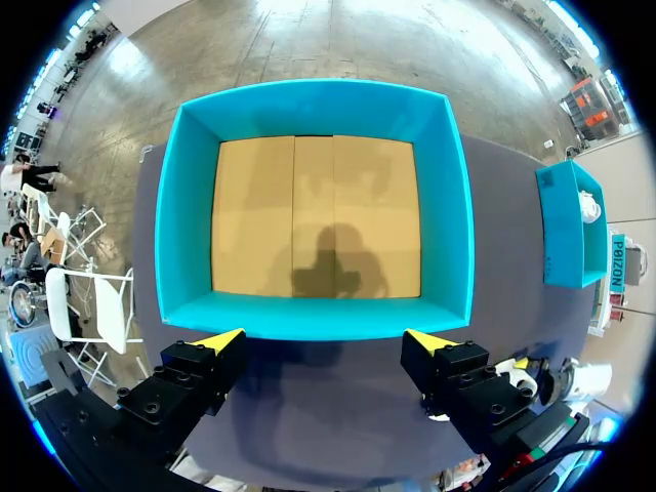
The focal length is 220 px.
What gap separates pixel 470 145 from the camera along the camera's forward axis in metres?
0.346

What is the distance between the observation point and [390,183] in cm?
33.8

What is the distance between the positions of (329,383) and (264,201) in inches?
13.40

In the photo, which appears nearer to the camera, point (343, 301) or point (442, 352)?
point (442, 352)

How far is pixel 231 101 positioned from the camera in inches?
8.79

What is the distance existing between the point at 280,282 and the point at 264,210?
11.8cm

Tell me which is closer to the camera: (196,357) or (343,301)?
(196,357)

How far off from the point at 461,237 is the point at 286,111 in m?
0.289

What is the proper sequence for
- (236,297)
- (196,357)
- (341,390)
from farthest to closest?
(341,390) > (236,297) > (196,357)

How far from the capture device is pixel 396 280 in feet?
1.113

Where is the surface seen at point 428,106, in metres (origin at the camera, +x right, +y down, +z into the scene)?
(0.143, -0.201, 0.226)

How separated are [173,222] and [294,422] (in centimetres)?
43.1

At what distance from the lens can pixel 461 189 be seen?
8.29 inches

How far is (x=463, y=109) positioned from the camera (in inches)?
44.58

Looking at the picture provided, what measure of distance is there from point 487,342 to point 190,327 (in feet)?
1.776

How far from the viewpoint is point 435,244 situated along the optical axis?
0.954 feet

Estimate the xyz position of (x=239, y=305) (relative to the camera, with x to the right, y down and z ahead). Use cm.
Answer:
(-12.0, 7.6, 27.8)

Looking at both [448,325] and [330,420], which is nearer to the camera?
[448,325]

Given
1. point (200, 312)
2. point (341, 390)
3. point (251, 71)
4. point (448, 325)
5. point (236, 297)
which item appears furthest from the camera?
point (251, 71)

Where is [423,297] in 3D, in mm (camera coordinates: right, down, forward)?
(161, 76, 326)

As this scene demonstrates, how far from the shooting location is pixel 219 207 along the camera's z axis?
336mm

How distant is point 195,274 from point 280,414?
1.056ft

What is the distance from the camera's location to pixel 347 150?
0.337 meters
